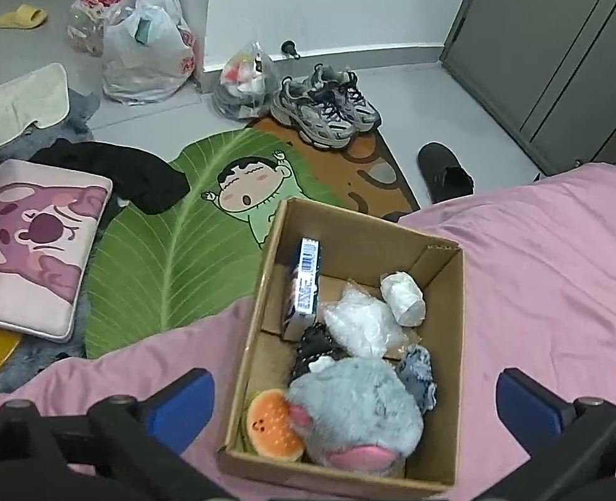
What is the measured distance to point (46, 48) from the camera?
1298 millimetres

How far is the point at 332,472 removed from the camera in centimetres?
26.5

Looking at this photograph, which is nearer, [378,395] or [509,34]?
[378,395]

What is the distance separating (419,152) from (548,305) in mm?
859

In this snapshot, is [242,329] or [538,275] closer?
[242,329]

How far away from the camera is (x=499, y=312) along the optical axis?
451 mm

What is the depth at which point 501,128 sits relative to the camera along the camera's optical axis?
4.749 ft

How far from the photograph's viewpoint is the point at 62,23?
4.561ft

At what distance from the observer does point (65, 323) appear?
0.76 meters

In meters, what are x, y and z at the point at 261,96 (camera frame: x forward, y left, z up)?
(1.180, 0.128, 0.402)

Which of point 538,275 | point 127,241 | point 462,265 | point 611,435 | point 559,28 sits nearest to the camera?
point 611,435

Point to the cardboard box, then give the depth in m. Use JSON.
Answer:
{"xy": [450, 334], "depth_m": 0.348}

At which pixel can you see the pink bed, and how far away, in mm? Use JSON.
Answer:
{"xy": [581, 271], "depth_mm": 495}

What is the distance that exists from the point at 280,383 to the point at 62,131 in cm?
104.0

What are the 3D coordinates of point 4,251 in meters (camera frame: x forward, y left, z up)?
(0.762, 0.584, 0.003)

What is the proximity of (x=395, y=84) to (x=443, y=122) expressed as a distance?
0.703 feet

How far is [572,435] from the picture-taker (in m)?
0.07

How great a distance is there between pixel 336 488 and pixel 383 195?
3.055 ft

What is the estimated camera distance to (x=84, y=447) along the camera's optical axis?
8.4cm
